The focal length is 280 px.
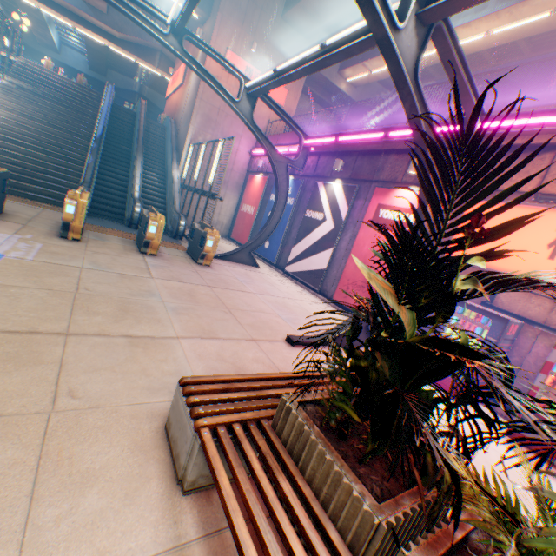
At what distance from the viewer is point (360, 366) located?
187 centimetres

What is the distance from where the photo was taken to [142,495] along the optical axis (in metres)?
2.23

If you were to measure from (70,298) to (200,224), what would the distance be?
684 centimetres

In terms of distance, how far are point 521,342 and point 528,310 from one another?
0.72m

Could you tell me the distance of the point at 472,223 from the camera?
5.93 feet

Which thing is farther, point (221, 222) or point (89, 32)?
point (89, 32)

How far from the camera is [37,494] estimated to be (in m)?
2.01

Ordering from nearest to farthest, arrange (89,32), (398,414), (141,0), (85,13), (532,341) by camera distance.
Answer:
(398,414)
(532,341)
(141,0)
(85,13)
(89,32)

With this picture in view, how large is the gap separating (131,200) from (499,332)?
14.3 meters

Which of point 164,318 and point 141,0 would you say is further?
point 141,0

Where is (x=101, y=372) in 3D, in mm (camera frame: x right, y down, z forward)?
(-2143, 1142, 3369)

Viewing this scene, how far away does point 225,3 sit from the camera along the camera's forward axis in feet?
50.4

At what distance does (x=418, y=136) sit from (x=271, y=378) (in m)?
5.74

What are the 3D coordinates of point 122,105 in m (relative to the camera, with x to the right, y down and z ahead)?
(-35.28, -39.23, 63.25)

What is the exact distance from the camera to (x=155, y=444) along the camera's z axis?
8.84 ft

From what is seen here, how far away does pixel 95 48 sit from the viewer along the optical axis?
103 feet

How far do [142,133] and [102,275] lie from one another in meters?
13.9

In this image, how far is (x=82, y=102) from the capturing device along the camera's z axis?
631 inches

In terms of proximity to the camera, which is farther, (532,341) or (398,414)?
(532,341)

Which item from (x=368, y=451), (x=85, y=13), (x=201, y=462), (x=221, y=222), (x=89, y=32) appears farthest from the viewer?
(x=89, y=32)

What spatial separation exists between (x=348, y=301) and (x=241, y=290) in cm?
394

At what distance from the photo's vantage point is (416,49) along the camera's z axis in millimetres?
5016

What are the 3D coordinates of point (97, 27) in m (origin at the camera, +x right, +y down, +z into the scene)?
(-15.76, -21.91, 24.30)
